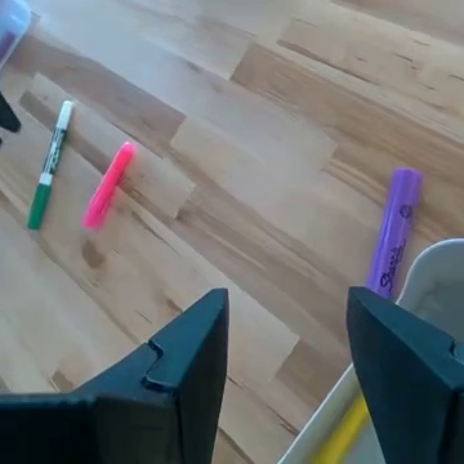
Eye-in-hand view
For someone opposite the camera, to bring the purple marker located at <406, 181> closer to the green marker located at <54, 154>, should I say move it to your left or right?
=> Right
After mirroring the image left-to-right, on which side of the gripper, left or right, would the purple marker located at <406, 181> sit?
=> Left
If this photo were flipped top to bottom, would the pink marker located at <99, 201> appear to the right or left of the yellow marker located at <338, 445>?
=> Left
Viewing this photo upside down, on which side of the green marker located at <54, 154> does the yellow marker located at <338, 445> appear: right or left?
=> Left
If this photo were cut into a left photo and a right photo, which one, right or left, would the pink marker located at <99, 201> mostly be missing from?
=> Right
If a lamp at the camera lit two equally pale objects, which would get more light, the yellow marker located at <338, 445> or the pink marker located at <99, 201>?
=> The yellow marker
